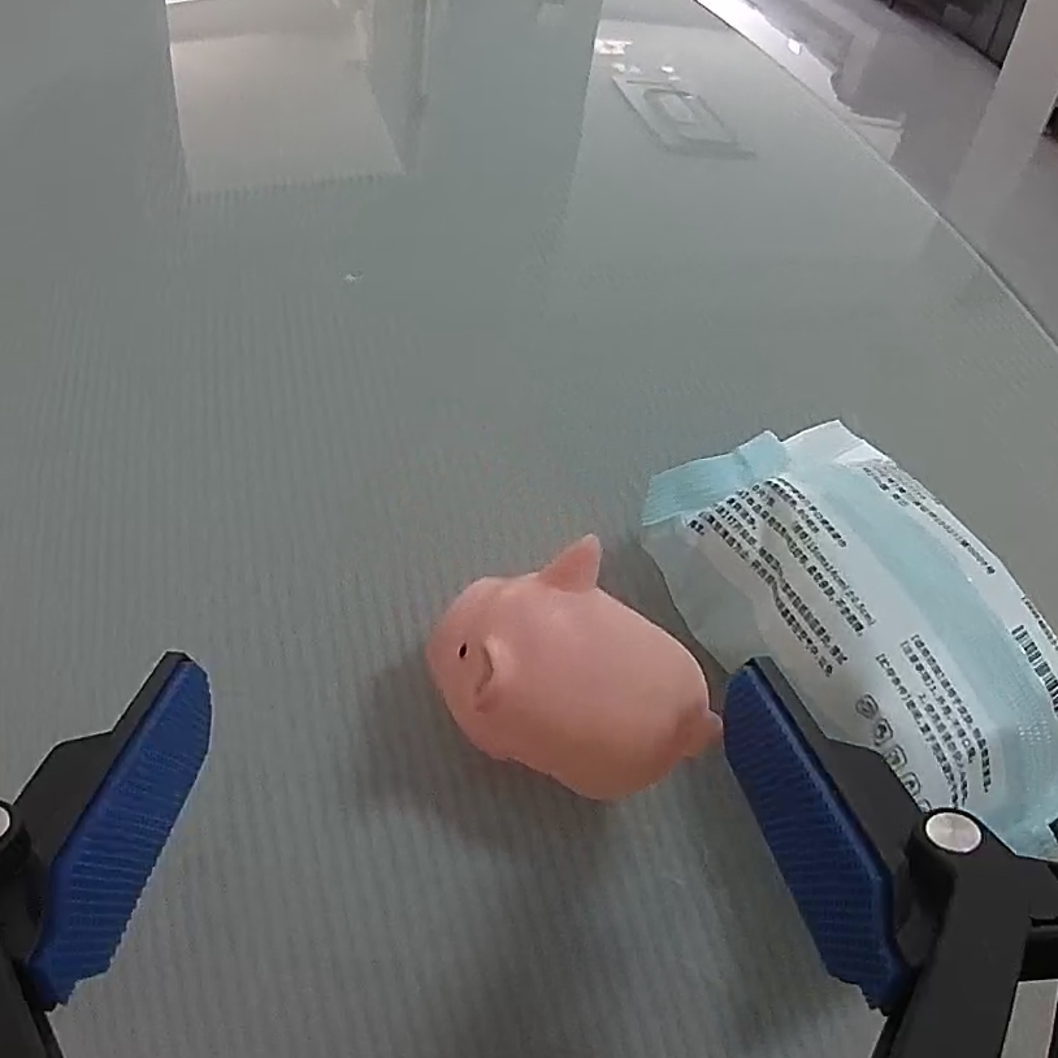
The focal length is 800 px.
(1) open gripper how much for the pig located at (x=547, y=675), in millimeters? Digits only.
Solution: 36
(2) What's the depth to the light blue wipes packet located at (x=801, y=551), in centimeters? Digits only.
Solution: 13.7
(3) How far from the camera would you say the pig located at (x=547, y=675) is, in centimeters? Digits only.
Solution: 11.9
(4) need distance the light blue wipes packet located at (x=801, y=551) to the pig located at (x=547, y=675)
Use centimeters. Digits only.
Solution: 5.4
